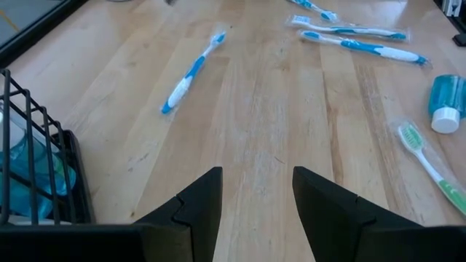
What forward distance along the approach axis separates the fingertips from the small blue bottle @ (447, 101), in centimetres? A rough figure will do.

Looks like 17 centimetres.

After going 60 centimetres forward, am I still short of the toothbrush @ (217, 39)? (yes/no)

no

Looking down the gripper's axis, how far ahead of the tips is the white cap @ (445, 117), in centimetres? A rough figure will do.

I'd say 15 centimetres.

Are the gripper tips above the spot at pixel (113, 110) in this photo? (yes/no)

No.

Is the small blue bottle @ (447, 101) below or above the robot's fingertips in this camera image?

In the camera image, the small blue bottle @ (447, 101) is above the robot's fingertips.

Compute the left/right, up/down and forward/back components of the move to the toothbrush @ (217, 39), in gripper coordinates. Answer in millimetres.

Shift 40 millimetres left, 68 millimetres up and 324 millimetres forward.

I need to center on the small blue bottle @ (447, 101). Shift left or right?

I'd say right.

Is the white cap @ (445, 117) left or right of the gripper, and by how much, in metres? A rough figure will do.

Around 0.22 metres right.

